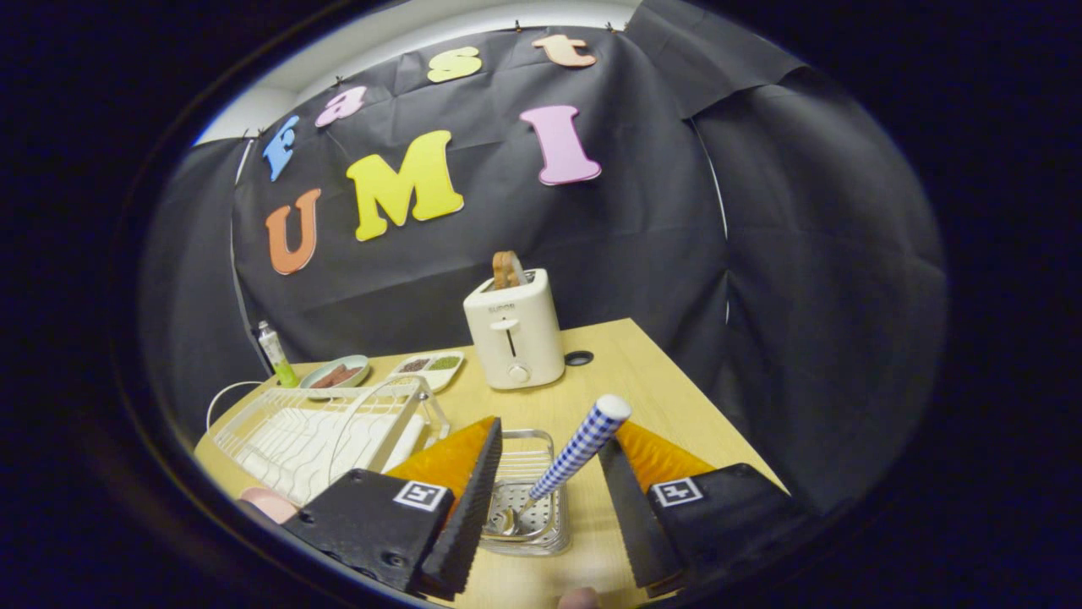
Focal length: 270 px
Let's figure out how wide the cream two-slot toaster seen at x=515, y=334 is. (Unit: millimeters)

121 millimeters

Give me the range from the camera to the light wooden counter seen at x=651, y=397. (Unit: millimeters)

309 millimeters

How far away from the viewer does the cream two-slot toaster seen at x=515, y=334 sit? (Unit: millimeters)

359 millimeters

